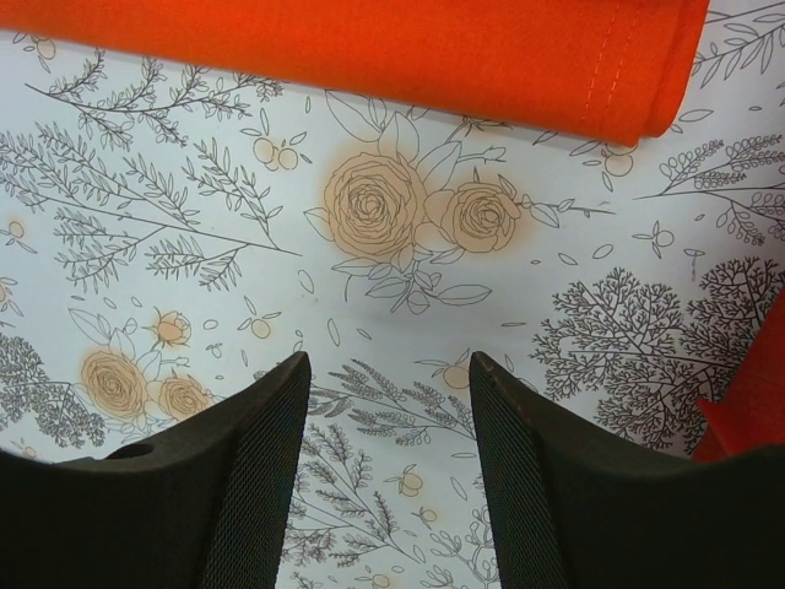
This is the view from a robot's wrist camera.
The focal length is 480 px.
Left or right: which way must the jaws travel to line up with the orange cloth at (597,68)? right
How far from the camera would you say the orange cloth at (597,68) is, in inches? around 5.5 inches
